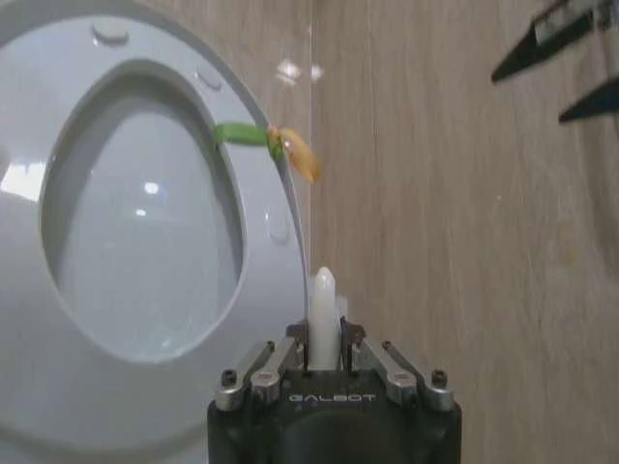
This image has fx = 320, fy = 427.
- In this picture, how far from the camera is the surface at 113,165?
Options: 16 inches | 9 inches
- 16 inches
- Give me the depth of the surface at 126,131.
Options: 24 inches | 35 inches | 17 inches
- 17 inches
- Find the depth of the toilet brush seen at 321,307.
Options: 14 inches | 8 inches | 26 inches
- 8 inches
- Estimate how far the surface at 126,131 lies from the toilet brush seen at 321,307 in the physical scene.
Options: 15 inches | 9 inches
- 15 inches
